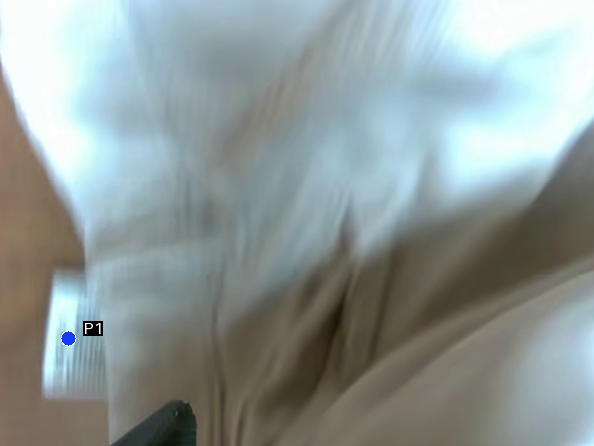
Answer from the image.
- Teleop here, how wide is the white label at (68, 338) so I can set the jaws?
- I'd estimate 2.0 centimeters.
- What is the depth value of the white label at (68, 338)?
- I'd say 18.4 centimeters.
